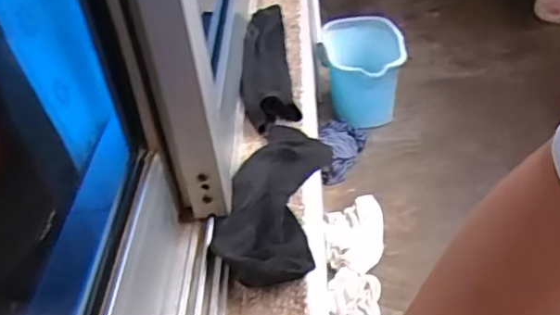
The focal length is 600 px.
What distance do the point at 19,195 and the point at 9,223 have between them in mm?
120

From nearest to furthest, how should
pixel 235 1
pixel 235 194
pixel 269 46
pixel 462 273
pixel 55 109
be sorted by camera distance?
pixel 462 273
pixel 235 194
pixel 55 109
pixel 269 46
pixel 235 1

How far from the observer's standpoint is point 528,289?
0.312 meters

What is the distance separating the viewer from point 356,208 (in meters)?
1.856

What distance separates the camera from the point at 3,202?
2103 millimetres

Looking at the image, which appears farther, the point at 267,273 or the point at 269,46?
the point at 269,46

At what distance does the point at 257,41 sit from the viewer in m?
0.819

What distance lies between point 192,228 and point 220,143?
14.2cm

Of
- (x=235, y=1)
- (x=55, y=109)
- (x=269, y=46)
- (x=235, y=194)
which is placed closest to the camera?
(x=235, y=194)

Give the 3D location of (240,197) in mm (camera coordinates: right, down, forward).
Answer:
(-37, 38, 560)

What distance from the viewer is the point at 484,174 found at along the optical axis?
2.061 meters

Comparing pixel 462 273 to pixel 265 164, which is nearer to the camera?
pixel 462 273

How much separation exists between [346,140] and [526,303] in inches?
73.32

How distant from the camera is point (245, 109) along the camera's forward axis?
69.3 centimetres

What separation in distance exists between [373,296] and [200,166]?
1199 millimetres

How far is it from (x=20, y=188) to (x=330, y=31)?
127.3 centimetres

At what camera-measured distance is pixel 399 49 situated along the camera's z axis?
7.333 ft

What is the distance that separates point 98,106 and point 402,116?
180.2 cm

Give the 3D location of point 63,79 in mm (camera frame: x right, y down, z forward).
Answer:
(-225, -80, 633)

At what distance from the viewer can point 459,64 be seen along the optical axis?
268.3 centimetres

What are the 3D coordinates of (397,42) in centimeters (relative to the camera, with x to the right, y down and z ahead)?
(43.1, -42.1, 227.1)

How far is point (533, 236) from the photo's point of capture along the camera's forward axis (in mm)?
322

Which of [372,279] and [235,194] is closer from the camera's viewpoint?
[235,194]
